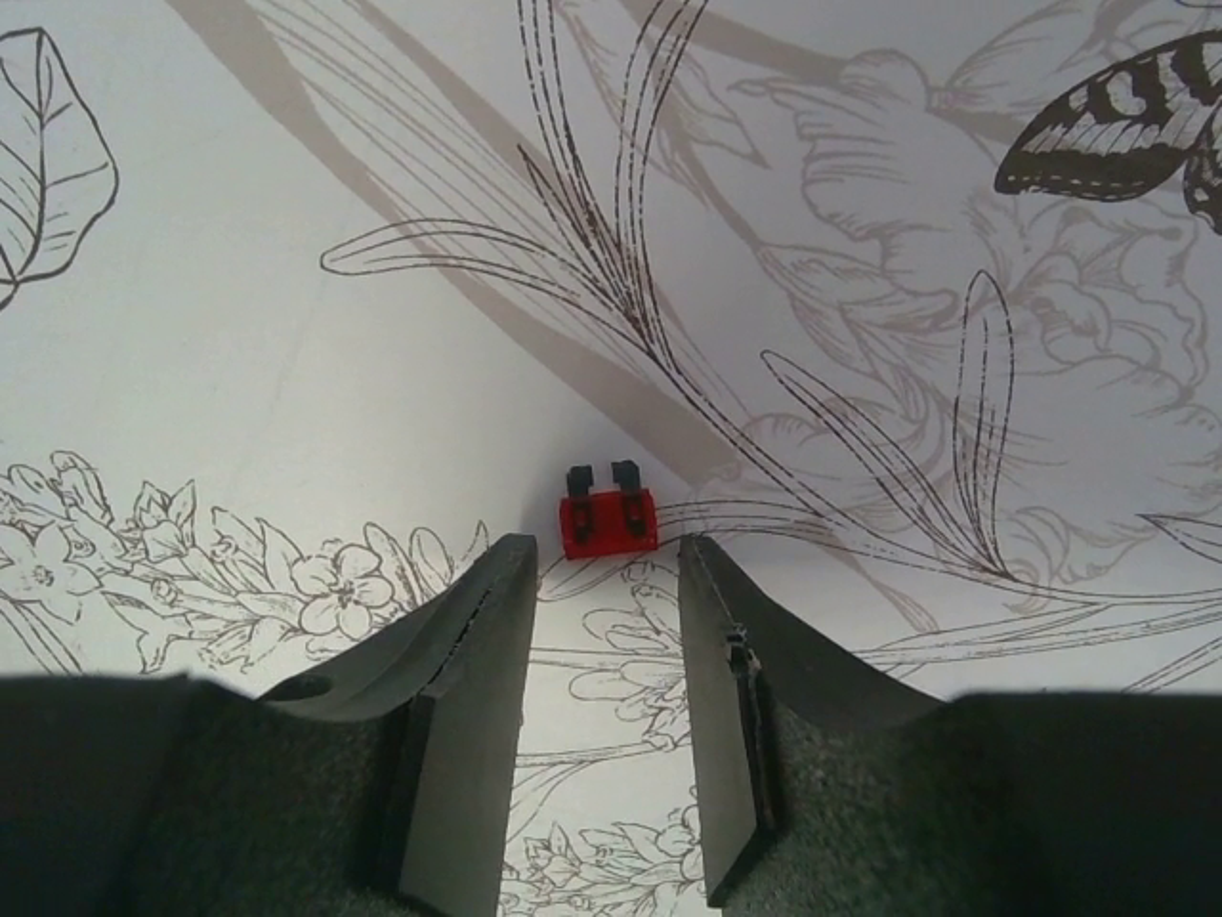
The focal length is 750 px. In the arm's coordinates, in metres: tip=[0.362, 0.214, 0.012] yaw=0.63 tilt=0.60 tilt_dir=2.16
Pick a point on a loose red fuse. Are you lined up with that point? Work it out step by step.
Loose red fuse: at (604, 516)
Going straight down, the gripper lands at: (588, 552)
Gap right in the image ≈ 0.003 m
Gap up in the image ≈ 0.008 m
Image right, in the arm's axes = (cos(yaw), sin(yaw)) = (cos(0.63), sin(0.63)) = (0.808, 0.589)
Image up, in the arm's axes = (-sin(yaw), cos(yaw)) = (-0.589, 0.808)
Move = gap right × image right + gap up × image up = 0.003 × (0.808, 0.589) + 0.008 × (-0.589, 0.808) = (-0.002, 0.008) m
Goal = tip + move = (0.362, 0.214) + (-0.002, 0.008) = (0.360, 0.222) m
Distance to move = √((-0.002)² + 0.008²) = 0.008 m
Lined up (within 0.02 m)? 0.008 < 0.02, so yes
